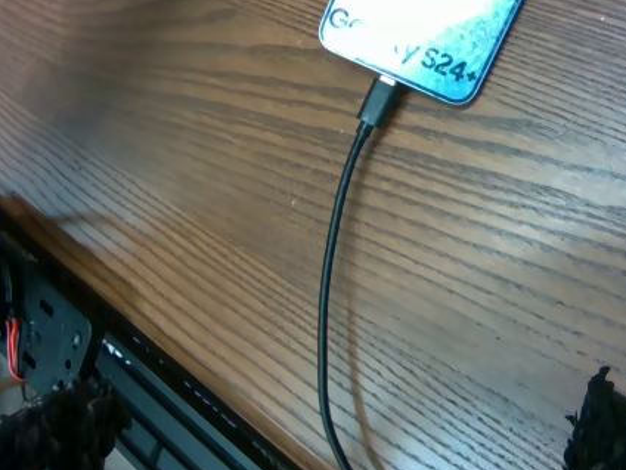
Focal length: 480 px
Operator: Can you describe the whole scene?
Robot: A phone-like device with printed lettering lies at the top of a brown wood-grain surface, with a black cable plugged into it and running down out of view. At the lower left, past the edge of the surface, are dark metal parts and some red wires. Dark, rough-looking gripper tips show in the two bottom corners.
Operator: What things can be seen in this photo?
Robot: A phone, a black cable, a wooden surface, dark metal parts, red wires and dark gripper tips
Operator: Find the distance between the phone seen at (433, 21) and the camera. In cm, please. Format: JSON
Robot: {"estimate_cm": 21.1}
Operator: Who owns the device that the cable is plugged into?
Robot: Can't tell from the photo
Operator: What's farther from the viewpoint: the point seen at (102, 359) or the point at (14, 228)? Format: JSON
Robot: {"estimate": "point at (14, 228)"}
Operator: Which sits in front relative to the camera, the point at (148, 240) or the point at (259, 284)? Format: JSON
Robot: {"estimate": "point at (259, 284)"}
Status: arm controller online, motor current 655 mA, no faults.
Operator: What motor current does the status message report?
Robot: 655 mA
